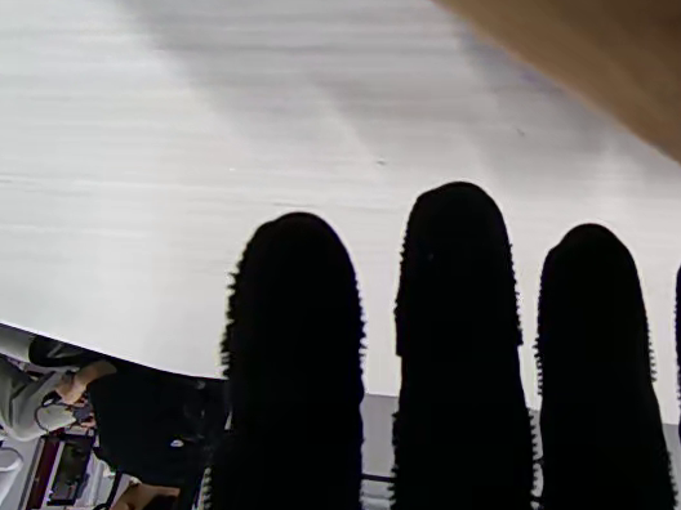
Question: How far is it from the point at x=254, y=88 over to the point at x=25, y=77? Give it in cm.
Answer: 5.0 centimetres

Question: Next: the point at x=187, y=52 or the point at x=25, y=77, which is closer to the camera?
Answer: the point at x=187, y=52

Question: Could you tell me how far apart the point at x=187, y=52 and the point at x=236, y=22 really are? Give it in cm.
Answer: 1.5 centimetres

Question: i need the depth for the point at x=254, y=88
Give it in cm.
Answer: 14.8 centimetres

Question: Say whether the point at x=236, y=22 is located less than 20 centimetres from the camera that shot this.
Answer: yep

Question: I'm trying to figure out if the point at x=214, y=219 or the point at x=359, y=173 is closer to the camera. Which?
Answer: the point at x=359, y=173

